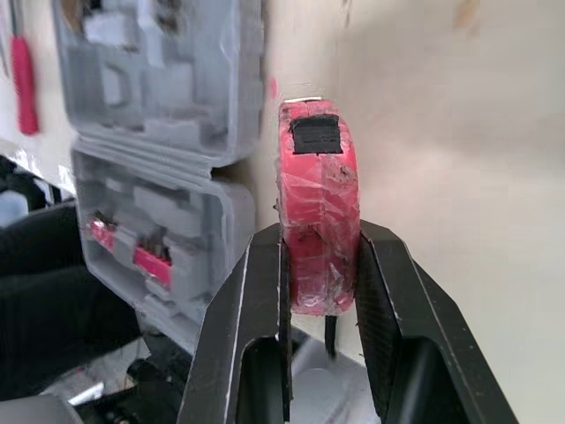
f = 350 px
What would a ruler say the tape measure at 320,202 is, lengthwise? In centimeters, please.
Around 5.7 cm long.

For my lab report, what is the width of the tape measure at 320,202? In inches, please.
0.7 in, roughly.

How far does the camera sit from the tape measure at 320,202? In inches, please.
It's 3.0 in away.

